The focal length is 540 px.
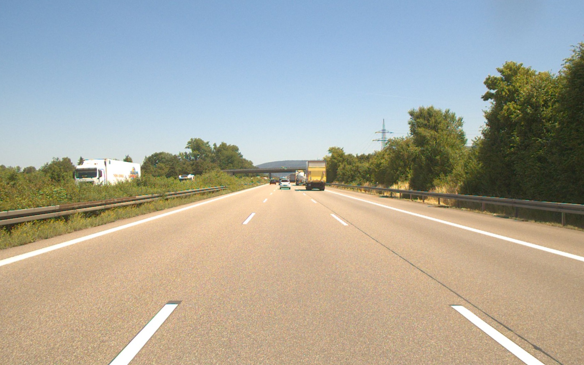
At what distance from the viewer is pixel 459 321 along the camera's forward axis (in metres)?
5.93

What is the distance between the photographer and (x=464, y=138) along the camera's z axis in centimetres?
4726

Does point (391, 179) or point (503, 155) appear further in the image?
point (391, 179)

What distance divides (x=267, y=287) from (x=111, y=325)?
2.53 meters

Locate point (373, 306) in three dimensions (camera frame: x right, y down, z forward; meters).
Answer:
(0.99, 1.43, 6.60)

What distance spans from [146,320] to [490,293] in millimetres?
4552

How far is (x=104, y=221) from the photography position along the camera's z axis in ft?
58.5

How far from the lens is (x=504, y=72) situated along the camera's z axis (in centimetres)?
3138

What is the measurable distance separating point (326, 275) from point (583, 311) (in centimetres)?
375

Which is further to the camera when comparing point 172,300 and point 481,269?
point 481,269

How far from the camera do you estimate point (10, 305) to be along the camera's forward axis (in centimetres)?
665

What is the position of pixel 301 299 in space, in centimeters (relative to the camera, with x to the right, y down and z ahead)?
(13, 142, 698)

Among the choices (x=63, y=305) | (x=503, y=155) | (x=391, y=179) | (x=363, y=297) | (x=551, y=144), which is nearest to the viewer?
(x=63, y=305)

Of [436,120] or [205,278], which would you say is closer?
[205,278]

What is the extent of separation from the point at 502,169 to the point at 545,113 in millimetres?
5700

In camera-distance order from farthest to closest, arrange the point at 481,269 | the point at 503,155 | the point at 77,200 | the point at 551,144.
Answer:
the point at 503,155 > the point at 551,144 > the point at 77,200 > the point at 481,269

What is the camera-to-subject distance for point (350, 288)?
7.74 metres

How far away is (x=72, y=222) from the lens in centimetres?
1654

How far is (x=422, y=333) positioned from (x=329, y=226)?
12.3 m

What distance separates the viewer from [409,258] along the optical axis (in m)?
10.7

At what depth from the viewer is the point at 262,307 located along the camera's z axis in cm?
655

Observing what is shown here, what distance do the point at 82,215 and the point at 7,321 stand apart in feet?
38.5

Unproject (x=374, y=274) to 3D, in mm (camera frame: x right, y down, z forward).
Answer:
(1343, 1434, 8851)
